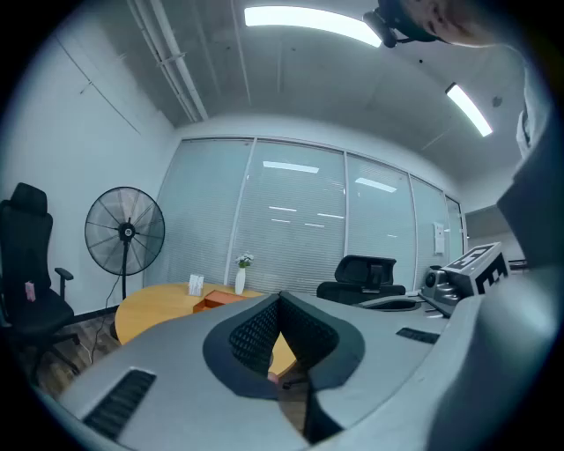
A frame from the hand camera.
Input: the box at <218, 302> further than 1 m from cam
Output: no
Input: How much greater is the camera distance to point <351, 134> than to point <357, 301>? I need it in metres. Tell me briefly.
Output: Subtracting the depth of point <357, 301> from that of point <351, 134> gives 0.94 m.
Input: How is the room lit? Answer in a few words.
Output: By bright white ceiling lights
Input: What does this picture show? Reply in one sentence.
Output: A fisheye view from a gripper of an office with a round-edged wooden table, a vase of flowers, black office chairs, a large standing fan and a wall of glass panels with blinds.
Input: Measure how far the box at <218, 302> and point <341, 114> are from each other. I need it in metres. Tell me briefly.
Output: As the crow flies, the box at <218, 302> to point <341, 114> is 2.65 m.
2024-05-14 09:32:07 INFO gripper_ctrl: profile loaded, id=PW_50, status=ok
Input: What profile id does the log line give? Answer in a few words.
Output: PW_50
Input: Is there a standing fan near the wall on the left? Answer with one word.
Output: Yes
